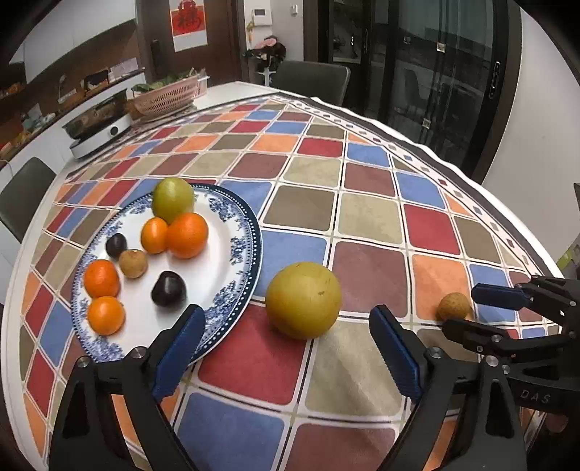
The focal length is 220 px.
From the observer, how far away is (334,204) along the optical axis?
0.234 m

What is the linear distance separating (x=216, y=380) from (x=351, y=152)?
1.114 ft

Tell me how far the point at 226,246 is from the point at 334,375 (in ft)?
0.449

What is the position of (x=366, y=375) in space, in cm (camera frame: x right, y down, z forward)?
(5.4, 8.8, 12.7)

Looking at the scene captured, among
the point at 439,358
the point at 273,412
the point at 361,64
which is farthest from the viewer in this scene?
the point at 361,64

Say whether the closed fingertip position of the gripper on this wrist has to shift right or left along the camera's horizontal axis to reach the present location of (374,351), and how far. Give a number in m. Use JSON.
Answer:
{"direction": "right", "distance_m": 0.062}

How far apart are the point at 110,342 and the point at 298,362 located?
0.155 meters

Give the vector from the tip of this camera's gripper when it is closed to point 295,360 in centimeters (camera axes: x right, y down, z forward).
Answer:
(0.6, 4.2, 0.6)

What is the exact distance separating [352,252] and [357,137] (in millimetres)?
271

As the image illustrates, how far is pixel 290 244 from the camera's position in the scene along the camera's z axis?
201 mm

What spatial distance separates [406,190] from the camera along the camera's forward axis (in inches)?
10.04

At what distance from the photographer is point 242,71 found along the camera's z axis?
1.665 metres

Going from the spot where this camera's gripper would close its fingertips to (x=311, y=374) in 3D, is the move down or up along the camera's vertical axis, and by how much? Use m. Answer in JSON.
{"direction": "down", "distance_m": 0.050}

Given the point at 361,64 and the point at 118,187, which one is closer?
the point at 118,187

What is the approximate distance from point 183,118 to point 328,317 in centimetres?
62.2

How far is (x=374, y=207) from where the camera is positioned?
23.3 cm

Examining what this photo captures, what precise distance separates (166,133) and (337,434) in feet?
1.982

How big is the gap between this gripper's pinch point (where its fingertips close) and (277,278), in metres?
0.017

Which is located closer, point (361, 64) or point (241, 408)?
point (241, 408)

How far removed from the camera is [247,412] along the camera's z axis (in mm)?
113

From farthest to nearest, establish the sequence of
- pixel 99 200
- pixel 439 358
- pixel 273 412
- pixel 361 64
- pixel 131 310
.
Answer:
pixel 361 64 → pixel 99 200 → pixel 131 310 → pixel 273 412 → pixel 439 358

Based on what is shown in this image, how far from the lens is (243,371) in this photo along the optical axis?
0.132 metres

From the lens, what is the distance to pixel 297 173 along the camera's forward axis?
0.275 meters

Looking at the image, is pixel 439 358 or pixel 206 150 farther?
pixel 206 150

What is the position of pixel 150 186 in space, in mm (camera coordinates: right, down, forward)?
(-203, -90, 278)

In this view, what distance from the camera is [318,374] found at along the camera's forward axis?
13.0cm

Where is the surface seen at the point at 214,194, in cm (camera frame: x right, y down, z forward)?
(-8.0, -5.7, 23.1)
